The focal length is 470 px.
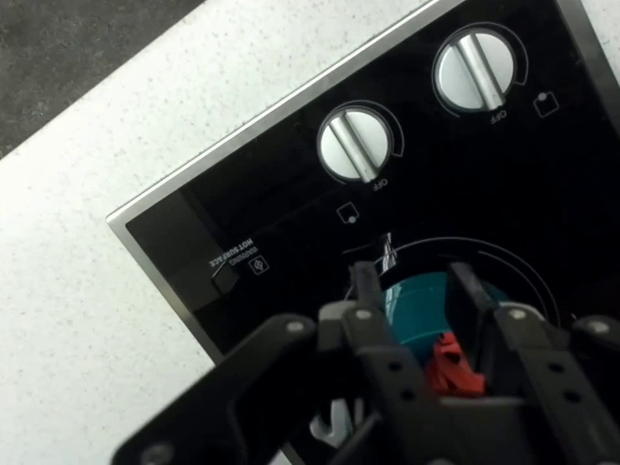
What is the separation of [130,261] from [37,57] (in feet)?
3.752

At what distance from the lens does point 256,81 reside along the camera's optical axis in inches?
10.80

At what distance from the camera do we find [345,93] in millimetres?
265

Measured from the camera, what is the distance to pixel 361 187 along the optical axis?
0.282 meters

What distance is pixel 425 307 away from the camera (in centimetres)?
23.6

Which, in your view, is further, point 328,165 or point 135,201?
point 135,201

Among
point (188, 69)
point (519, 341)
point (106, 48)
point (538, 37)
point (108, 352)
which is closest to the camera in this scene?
point (519, 341)

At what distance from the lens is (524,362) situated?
0.097 m

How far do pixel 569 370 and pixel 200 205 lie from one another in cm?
24.3

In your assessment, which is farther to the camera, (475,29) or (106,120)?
(106,120)

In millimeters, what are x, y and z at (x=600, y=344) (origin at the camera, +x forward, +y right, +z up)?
(112, 69, -27)

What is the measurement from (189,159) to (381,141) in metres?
0.119

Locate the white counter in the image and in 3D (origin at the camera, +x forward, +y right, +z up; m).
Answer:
[37,271], at (0.337, -0.191, -0.027)

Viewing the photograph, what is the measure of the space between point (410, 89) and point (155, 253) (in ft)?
0.628

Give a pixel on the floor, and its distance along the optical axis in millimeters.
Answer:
[4,77], 1239 millimeters

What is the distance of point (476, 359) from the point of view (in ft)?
0.454

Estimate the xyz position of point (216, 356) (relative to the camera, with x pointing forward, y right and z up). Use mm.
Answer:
(339, -66, -88)

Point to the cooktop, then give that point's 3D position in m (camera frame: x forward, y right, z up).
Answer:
[456, 181], at (0.274, 0.085, 0.030)

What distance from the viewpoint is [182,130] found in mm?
290

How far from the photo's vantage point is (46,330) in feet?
1.159
